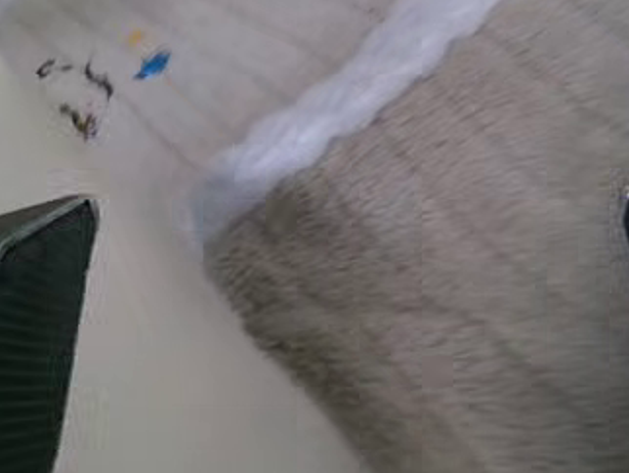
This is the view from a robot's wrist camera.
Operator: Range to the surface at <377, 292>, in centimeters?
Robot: roughly 12.4 cm
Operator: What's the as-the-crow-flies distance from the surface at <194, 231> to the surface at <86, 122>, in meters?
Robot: roughly 0.070 m
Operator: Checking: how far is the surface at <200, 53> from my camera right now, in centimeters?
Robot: roughly 19.0 cm
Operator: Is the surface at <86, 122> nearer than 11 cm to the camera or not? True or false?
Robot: false
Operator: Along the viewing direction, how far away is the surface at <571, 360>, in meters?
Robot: roughly 0.105 m
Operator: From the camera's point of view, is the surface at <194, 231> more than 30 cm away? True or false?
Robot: false
